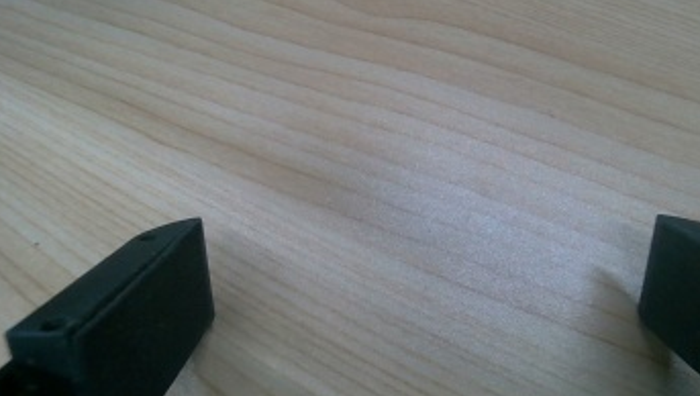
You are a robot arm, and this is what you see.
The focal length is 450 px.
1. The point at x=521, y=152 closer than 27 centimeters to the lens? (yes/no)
yes
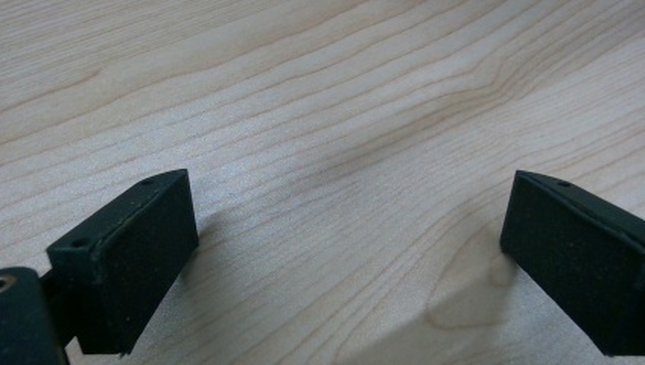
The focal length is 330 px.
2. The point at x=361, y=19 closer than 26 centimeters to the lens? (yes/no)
yes
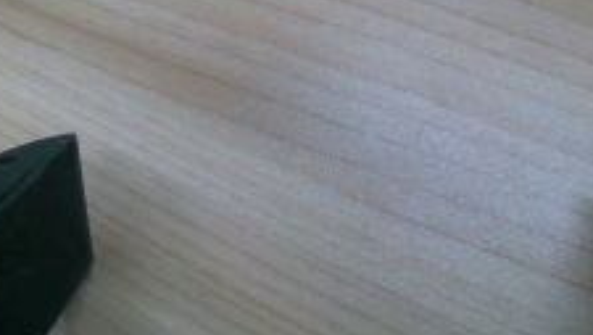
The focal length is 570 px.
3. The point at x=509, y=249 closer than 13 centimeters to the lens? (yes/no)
yes
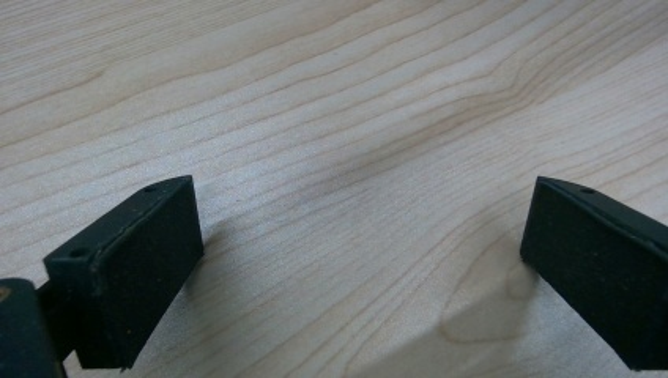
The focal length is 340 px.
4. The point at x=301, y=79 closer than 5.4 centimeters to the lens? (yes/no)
no
